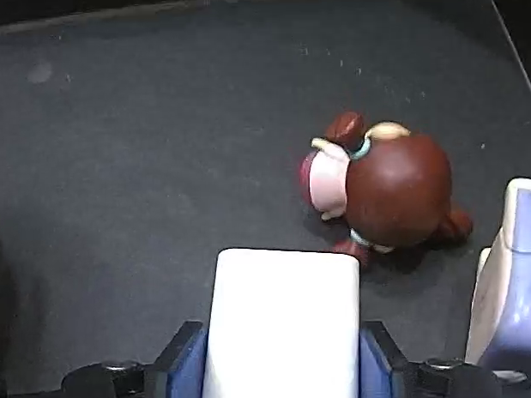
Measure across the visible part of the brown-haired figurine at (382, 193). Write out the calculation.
Real size: about 3.9 cm
Edge pixels: (351, 112), (403, 246)
Size in pixels = sqrt((403 - 351)^2 + (246 - 112)^2) = 144 px
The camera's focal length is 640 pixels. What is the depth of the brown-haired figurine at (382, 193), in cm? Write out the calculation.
Distance from the camera = focal length * real size / size in pixels = 640 * 3.9 / 144 = 17.3 cm
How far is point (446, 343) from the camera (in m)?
0.171
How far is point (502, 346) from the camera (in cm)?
13.3
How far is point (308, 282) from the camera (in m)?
0.134
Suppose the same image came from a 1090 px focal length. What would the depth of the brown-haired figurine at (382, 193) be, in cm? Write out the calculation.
Distance from the camera = focal length * real size / size in pixels = 1090 * 3.9 / 144 = 29.5 cm
